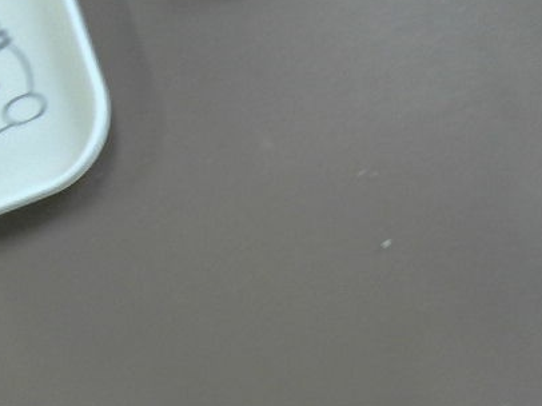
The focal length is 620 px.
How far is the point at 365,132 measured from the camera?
0.243 metres

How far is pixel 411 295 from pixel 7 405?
0.168 m

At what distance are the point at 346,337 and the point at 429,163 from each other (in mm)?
74

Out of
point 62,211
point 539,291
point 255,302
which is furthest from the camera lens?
point 62,211

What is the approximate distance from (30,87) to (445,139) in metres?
0.173

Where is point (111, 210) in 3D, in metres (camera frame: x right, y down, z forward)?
(-0.065, 0.003, 0.260)

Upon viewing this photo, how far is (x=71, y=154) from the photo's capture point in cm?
26.3

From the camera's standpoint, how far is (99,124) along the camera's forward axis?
26.0cm

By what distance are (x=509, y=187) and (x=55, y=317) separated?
18.7 centimetres

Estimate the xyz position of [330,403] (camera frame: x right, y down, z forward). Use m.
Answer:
(0.022, 0.076, 0.229)

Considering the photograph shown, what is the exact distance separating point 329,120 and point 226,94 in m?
0.044

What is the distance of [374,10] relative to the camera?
25.0cm

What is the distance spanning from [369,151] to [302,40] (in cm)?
5.4

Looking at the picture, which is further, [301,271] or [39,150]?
[39,150]

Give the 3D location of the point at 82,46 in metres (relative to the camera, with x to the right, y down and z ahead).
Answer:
(-0.077, -0.064, 0.267)

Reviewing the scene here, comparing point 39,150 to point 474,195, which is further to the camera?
point 39,150

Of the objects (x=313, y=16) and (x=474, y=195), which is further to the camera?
(x=313, y=16)

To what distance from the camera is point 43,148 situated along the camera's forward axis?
0.266 metres

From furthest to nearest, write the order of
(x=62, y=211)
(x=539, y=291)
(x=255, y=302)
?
(x=62, y=211) → (x=255, y=302) → (x=539, y=291)

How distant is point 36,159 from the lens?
0.873 feet

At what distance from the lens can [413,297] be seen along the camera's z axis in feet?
0.750

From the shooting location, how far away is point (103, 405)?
0.247 metres

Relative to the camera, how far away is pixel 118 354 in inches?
9.83
